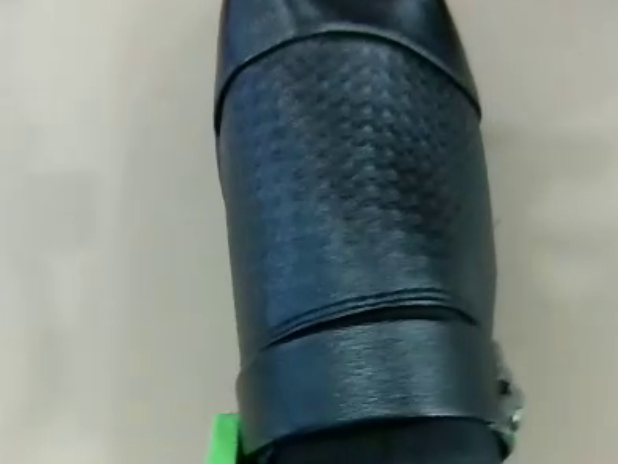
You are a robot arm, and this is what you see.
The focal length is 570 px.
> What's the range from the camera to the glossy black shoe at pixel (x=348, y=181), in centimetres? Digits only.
12.4
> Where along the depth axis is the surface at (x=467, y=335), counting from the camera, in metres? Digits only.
0.115
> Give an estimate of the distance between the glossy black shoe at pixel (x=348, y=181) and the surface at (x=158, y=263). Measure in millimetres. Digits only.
127
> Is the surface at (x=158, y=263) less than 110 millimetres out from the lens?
no
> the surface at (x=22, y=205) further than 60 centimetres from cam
no
